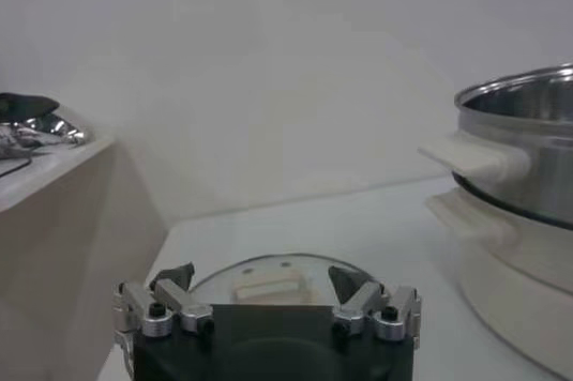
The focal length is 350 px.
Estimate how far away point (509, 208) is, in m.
0.272
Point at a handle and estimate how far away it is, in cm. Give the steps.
Position in the image: (482, 159)
Edges: (428, 143), (526, 173)
Span in pixels = √((526 - 428)² + (173 - 143)²) = 102 px
Actual span ≈ 7.8 cm
Distance = focal length · actual span / span in pixels = 350 · 7.8 / 102 = 26.8 cm
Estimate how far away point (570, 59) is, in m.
0.598
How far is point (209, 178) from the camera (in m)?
0.712
